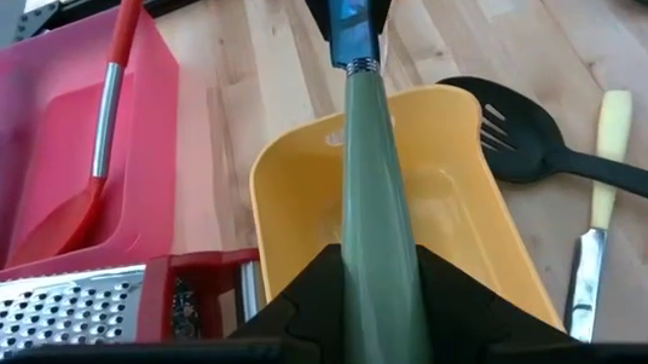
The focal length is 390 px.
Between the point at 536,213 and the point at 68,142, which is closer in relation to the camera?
the point at 536,213

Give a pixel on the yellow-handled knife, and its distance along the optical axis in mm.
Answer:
(609, 116), 267 mm

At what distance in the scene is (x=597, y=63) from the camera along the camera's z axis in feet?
0.98

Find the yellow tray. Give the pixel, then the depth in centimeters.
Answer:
[289,202], 26.8 centimeters

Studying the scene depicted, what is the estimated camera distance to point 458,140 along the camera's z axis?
0.837 ft

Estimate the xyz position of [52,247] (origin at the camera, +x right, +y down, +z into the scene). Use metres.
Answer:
(-0.225, 0.054, 0.330)

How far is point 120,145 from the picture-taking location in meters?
0.40

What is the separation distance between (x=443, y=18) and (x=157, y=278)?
323 mm

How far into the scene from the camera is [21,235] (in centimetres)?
37.7

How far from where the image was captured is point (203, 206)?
34.1cm

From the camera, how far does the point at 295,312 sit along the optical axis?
67 mm

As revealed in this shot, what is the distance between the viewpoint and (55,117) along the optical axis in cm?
44.6

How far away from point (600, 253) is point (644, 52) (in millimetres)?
172

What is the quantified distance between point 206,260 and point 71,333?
7.8cm

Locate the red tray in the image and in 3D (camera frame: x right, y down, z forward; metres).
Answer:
(23, 130), at (-0.321, -0.055, 0.431)

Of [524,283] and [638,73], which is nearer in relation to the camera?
[524,283]

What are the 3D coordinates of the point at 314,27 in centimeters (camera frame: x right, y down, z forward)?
(-0.9, -15.7, 40.3)

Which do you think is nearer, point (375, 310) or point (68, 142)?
point (375, 310)

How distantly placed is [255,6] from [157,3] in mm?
124

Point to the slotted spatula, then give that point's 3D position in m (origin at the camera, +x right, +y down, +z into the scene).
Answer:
(531, 154), at (0.148, -0.020, 0.273)

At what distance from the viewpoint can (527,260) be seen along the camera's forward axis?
7.64 inches
